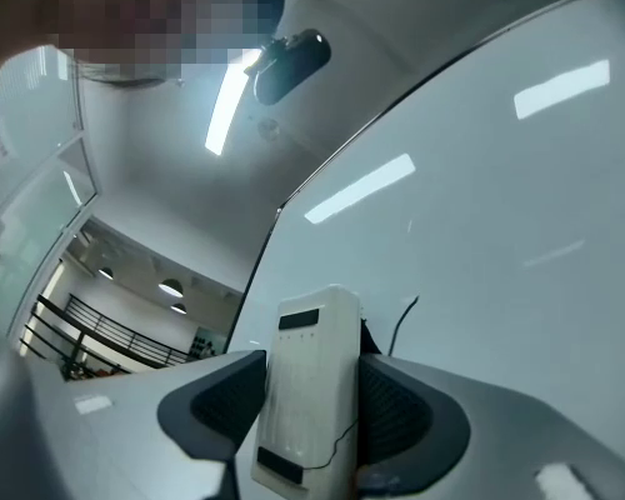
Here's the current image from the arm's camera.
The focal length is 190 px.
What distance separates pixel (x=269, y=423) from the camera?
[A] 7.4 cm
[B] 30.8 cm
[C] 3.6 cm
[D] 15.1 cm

A

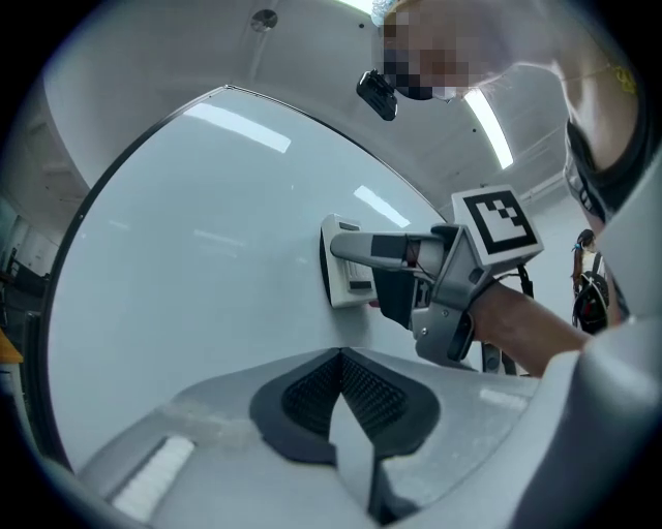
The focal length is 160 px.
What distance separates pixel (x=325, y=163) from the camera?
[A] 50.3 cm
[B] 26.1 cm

B

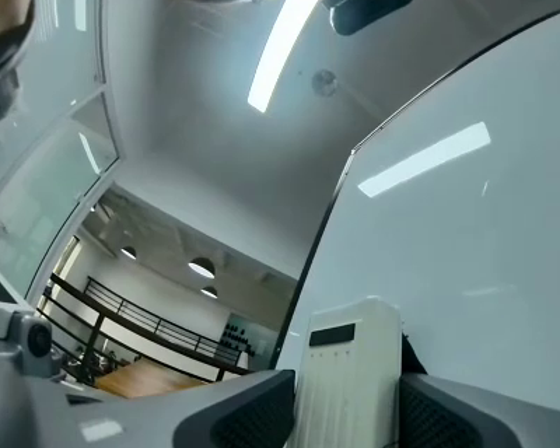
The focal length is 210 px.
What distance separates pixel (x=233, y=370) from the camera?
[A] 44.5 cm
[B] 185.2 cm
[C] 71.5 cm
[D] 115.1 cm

B

